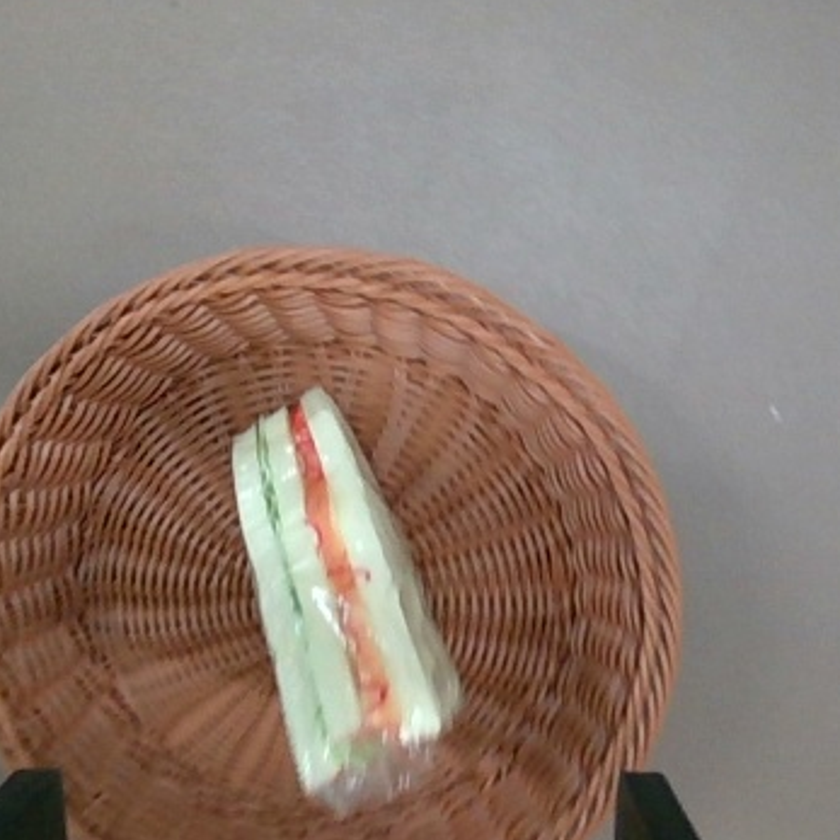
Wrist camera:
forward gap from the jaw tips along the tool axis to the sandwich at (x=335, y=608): 16 cm
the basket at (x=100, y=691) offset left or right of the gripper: 13 cm left
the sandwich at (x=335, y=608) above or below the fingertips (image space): above
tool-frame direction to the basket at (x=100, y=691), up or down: down
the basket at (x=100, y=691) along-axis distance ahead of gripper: 25 cm
